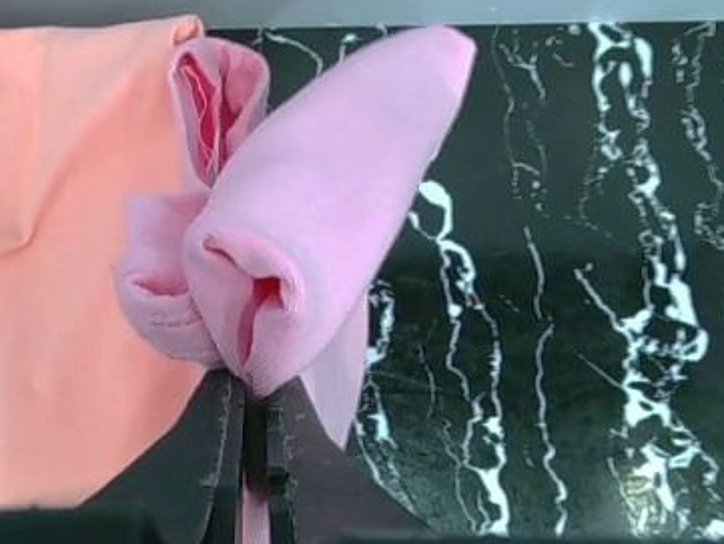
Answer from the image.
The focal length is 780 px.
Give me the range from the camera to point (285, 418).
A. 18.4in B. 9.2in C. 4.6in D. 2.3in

C

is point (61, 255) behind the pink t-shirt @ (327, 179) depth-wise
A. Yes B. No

A

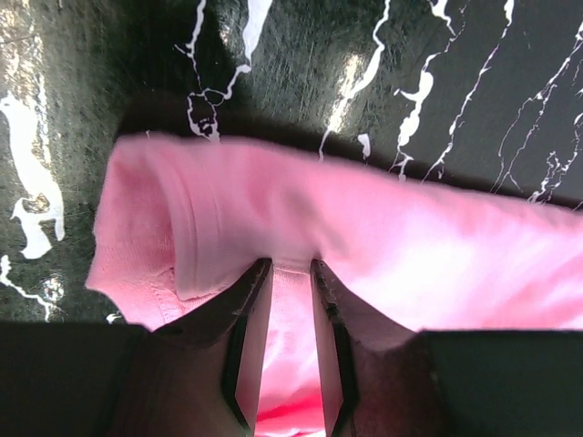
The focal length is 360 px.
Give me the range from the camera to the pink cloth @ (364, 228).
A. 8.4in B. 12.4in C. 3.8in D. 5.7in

D

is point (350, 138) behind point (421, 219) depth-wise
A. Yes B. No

B

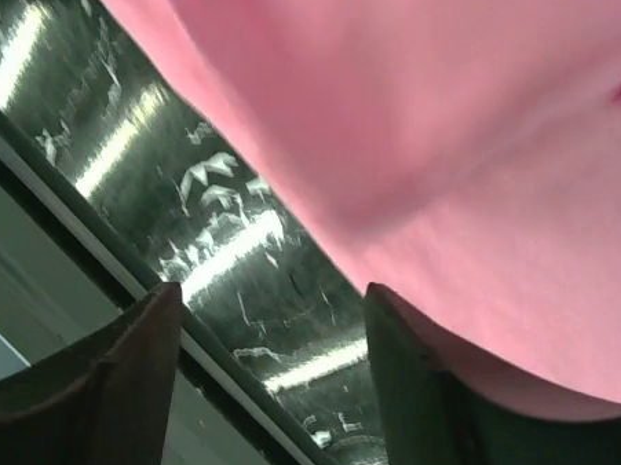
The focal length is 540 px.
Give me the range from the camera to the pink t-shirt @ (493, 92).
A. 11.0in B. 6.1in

B

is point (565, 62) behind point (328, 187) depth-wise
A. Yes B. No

B

